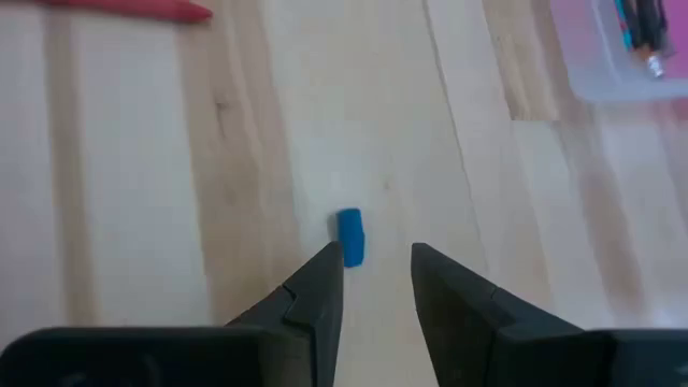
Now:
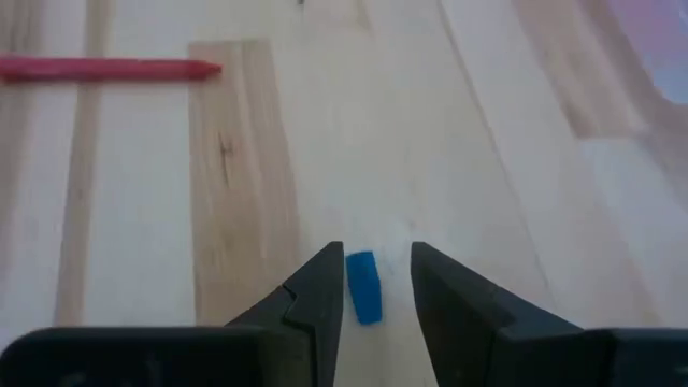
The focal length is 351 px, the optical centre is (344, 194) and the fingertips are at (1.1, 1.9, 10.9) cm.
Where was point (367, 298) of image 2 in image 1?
[353, 247]
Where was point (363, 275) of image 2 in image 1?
[351, 229]
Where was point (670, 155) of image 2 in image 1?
[570, 140]
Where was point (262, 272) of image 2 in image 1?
[263, 224]
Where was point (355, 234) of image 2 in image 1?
[341, 191]
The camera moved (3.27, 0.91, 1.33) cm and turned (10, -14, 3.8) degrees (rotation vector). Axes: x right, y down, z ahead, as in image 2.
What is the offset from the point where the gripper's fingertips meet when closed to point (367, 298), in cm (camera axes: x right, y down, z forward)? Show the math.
Same point in image 1: (353, 247)
Lens distortion: small
Without the rotation = (353, 247) rotated by (-10, 14, -3.8) degrees = (450, 312)
Shift in x = 450 - 367 = 83 px
Pixels from centre = 450 - 344 = 106 px
Depth = (focal length · move right - pixels from centre · move ahead) / shift = (351 · 3.27 - 106 · 1.33) / 83 = (1147.77 - 140.98) / 83 = 1006.79 / 83 = 12.1 cm
Right of the camera = (x - centre x) · depth / focal length = (367 - 344) · 12.1 / 351 = 0.8 cm
Down from the camera = (y - centre y) · depth / focal length = (298 - 194) · 12.1 / 351 = 3.6 cm
Offset = (right, down, depth) - fingertips = (0.8, 3.6, 12.1) - (1.1, 1.9, 10.9) = (-0.3, 1.7, 1.2) cm
Between the fingers? no
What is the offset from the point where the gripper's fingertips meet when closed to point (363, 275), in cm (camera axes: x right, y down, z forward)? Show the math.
Same point in image 1: (351, 229)
Lens distortion: small
Without the rotation = (351, 229) rotated by (-10, 14, -3.8) degrees = (446, 292)
Shift in x = 446 - 363 = 83 px
Pixels from centre = 446 - 344 = 102 px
Depth = (focal length · move right - pixels from centre · move ahead) / shift = (351 · 3.27 - 102 · 1.33) / 83 = (1147.77 - 135.66) / 83 = 1012.11 / 83 = 12.2 cm
Right of the camera = (x - centre x) · depth / focal length = (363 - 344) · 12.2 / 351 = 0.7 cm
Down from the camera = (y - centre y) · depth / focal length = (275 - 194) · 12.2 / 351 = 2.8 cm
Offset = (right, down, depth) - fingertips = (0.7, 2.8, 12.2) - (1.1, 1.9, 10.9) = (-0.4, 0.9, 1.3) cm
Between the fingers? maybe
